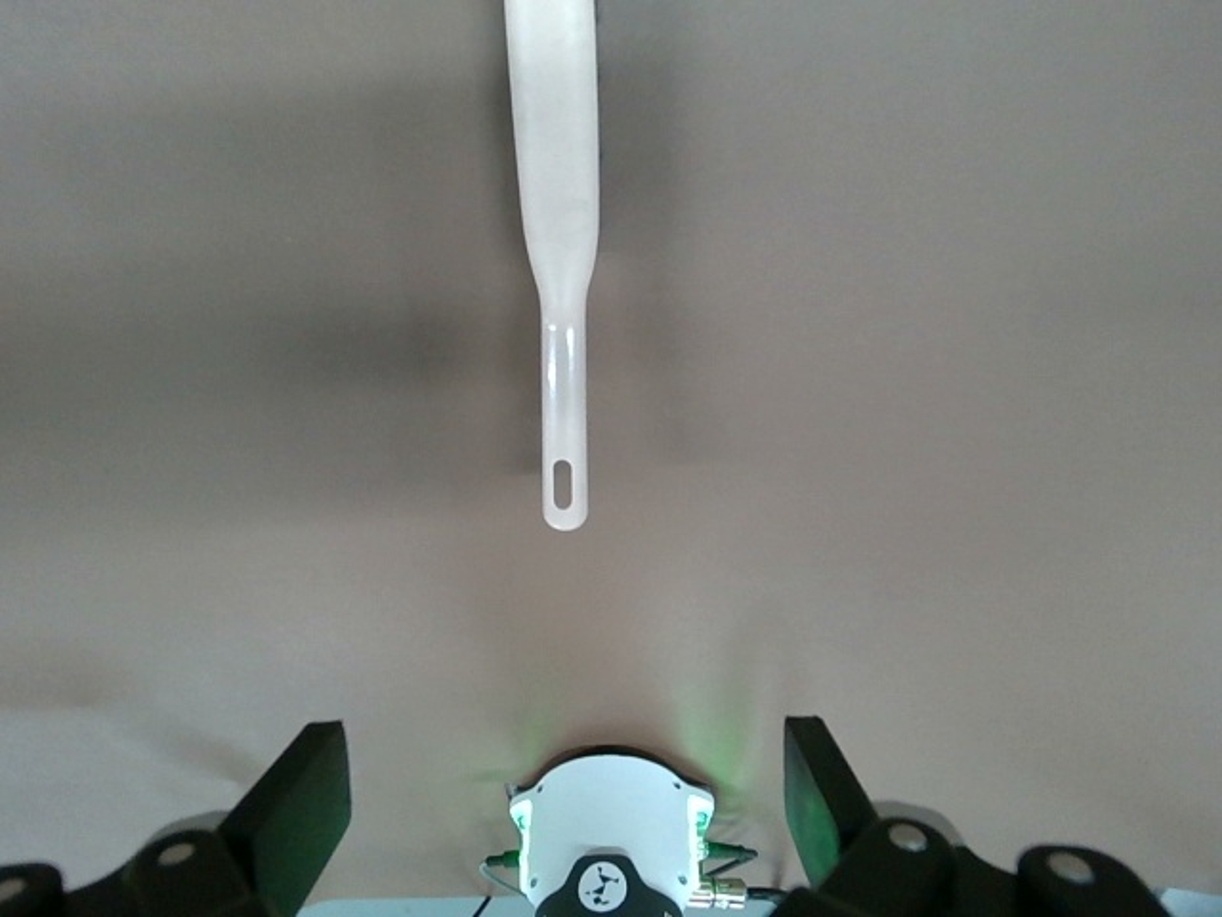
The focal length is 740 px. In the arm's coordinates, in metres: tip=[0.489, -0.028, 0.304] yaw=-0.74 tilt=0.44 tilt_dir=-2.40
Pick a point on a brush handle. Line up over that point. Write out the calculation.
Brush handle: pixel (554, 65)
Going straight down, the gripper lands at: (612, 285)
Offset right in the picture ≈ -0.022 m
Offset up in the picture ≈ 0.115 m
Picture right, in the arm's axes = (cos(yaw), sin(yaw)) = (cos(-0.74), sin(-0.74)) = (0.738, -0.674)
Picture up, in the arm's axes = (-sin(yaw), cos(yaw)) = (0.674, 0.738)
Move = offset right * picture right + offset up * picture up = -0.022 * (0.738, -0.674) + 0.115 * (0.674, 0.738) = (0.061, 0.100) m
Goal = tip + move = (0.489, -0.028) + (0.061, 0.100) = (0.550, 0.072) m
Distance to move = sqrt(0.061^2 + 0.100^2) = 0.117 m
Lined up before moving (within 0.02 m)? 0.117 >= 0.02, so no
